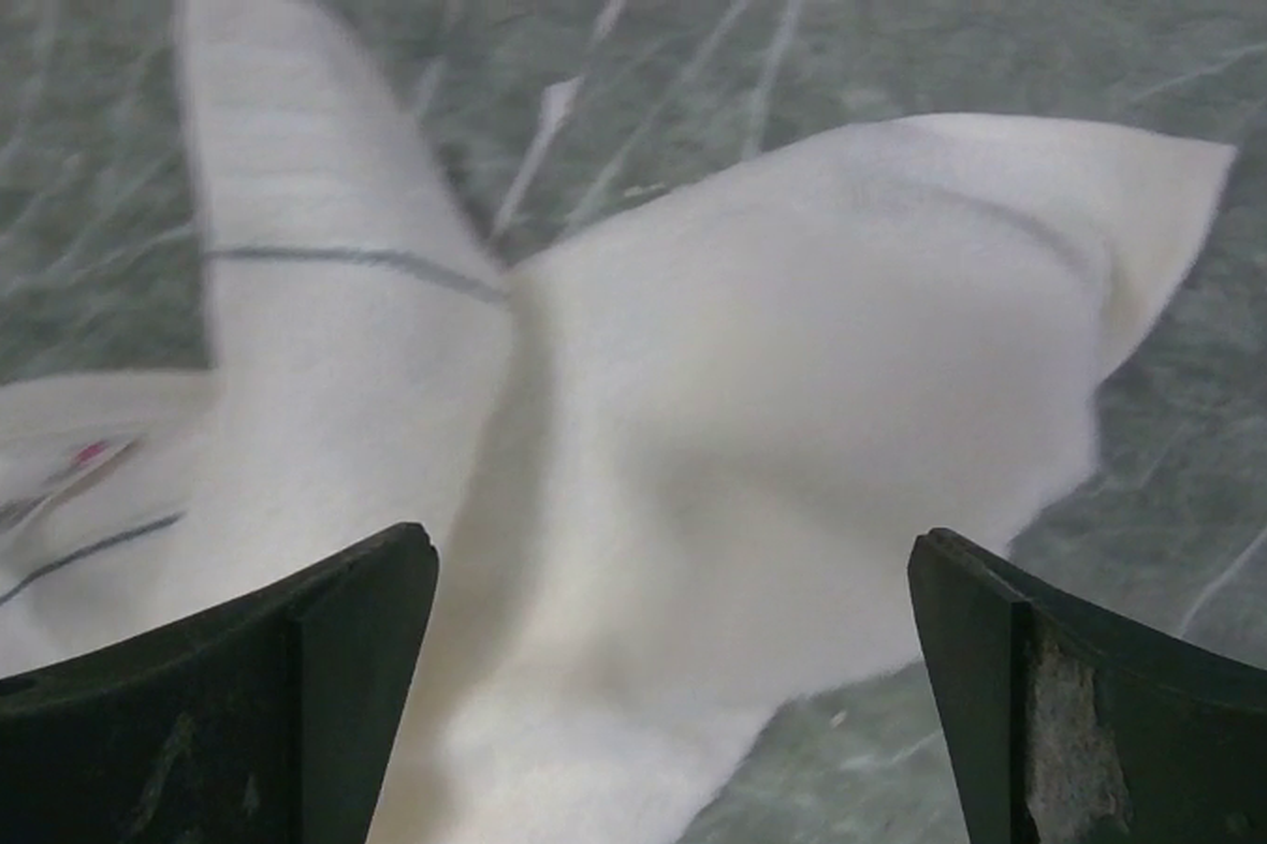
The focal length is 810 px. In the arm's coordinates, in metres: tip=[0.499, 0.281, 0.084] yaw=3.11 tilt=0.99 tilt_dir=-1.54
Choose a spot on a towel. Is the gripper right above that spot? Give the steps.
Towel: pixel (672, 420)
Going straight down, the gripper lands at: (701, 544)
Offset right in the picture ≈ -0.007 m
Offset up in the picture ≈ 0.031 m
Picture right, in the arm's axes = (cos(yaw), sin(yaw)) = (cos(3.11), sin(3.11)) = (-1.000, 0.032)
Picture up, in the arm's axes = (-sin(yaw), cos(yaw)) = (-0.032, -1.000)
Move = offset right × picture right + offset up × picture up = -0.007 × (-1.000, 0.032) + 0.031 × (-0.032, -1.000) = (0.006, -0.031) m
New position = tip + move = (0.499, 0.281) + (0.006, -0.031) = (0.505, 0.250) m
Distance to move = √(0.006² + (-0.031)²) = 0.032 m
Lined up (within 0.02 m)? 0.032 ≥ 0.02, so no
